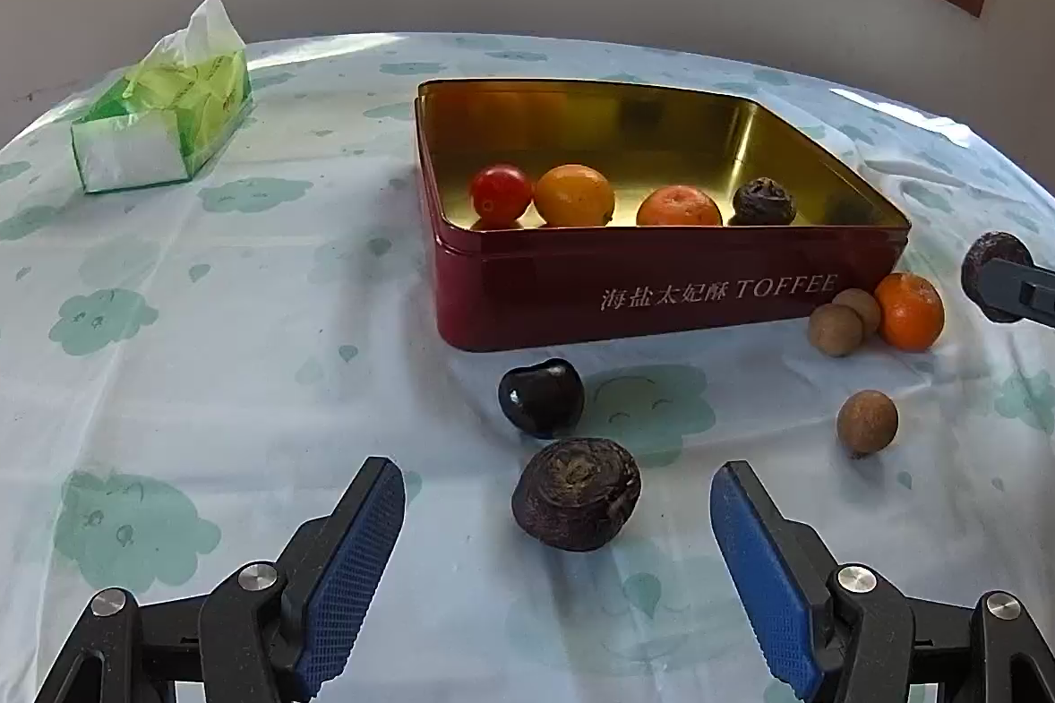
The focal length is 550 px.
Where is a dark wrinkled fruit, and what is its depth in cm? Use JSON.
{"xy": [579, 489], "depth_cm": 14.3}
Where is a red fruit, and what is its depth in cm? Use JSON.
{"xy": [500, 190], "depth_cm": 25.8}
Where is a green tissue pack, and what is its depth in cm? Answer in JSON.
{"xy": [172, 109], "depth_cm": 25.6}
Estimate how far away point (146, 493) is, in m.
0.14
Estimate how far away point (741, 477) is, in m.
0.10
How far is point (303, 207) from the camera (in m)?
0.27
